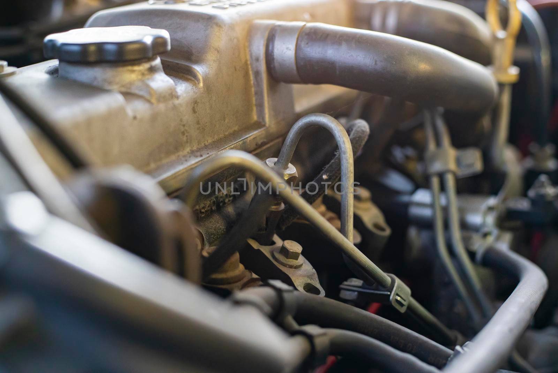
Q1. I'm about to grab the curved metal pipe near (315, 222). How wide is it? Reply in plain English.
A1. Roughly 6 mm.

Q2. Guess the length of the metal clamp near (382, 293). Reply in plain English.
A2. It measures roughly 40 mm.

Q3. What would you say the width of the black wire near (238, 233) is? Reply in plain English.
A3. About 9 mm, judging by the image.

